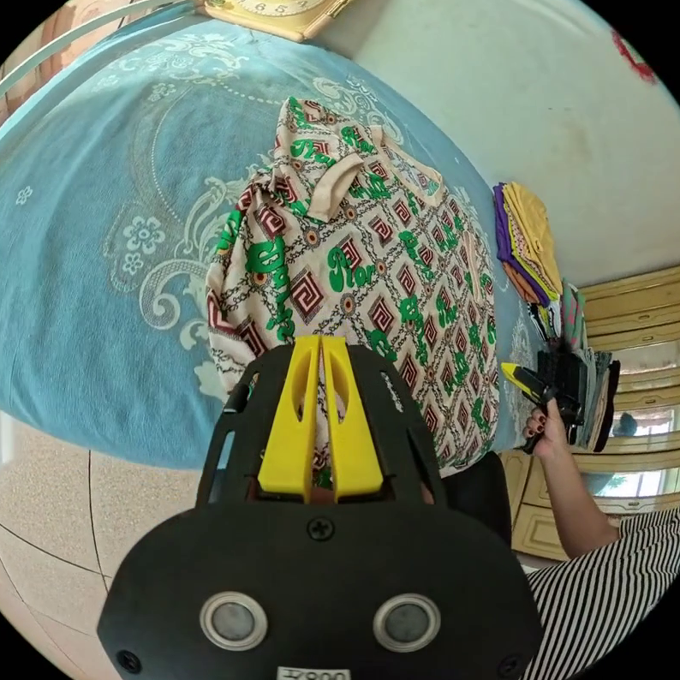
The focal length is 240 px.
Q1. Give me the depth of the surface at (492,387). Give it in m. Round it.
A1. 0.49 meters

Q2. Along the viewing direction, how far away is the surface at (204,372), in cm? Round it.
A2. 18 centimeters

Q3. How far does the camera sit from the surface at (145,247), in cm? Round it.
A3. 16 centimeters

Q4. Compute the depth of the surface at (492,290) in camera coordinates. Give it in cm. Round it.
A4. 53 centimeters

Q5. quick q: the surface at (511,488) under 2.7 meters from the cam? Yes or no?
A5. Yes

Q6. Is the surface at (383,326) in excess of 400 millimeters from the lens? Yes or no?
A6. No

